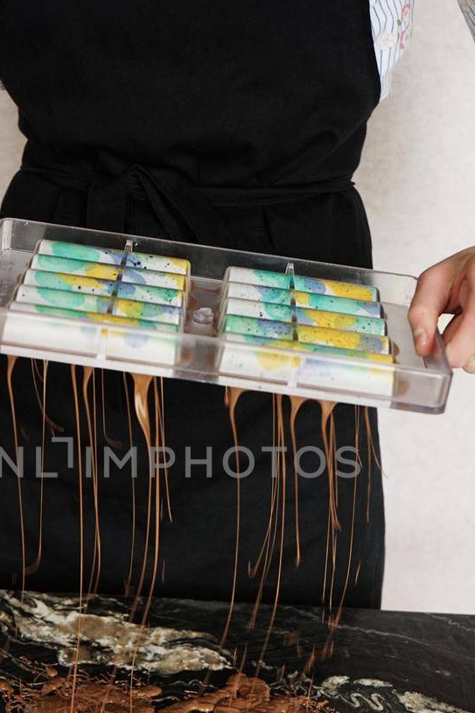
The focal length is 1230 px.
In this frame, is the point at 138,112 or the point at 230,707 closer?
the point at 230,707

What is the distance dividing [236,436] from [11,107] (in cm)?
87

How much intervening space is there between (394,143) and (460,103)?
0.38 ft

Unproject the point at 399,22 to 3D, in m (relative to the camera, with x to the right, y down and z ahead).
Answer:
(0.17, -0.35, 1.35)

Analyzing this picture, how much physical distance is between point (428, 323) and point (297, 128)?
34 centimetres

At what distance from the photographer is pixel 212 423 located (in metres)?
1.34

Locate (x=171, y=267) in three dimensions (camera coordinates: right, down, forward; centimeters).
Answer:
(-6, -8, 112)

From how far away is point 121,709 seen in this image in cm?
105

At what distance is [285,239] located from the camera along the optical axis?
4.33ft

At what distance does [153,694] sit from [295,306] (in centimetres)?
37

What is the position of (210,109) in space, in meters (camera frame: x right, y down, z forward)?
(-0.03, -0.25, 1.28)

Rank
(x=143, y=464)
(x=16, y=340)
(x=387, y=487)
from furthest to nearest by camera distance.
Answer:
(x=387, y=487) → (x=143, y=464) → (x=16, y=340)

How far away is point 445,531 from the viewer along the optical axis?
218 cm

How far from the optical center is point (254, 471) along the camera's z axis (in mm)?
1342

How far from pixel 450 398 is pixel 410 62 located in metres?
0.56

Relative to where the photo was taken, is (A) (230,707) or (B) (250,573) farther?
(B) (250,573)

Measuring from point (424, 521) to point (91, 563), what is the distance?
0.98 metres

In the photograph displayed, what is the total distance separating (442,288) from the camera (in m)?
1.09

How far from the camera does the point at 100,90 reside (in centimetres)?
128

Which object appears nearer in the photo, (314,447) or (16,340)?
(16,340)

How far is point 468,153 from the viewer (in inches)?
78.9

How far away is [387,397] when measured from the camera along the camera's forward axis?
98cm

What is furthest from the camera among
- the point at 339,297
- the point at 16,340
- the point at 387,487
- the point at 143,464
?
the point at 387,487
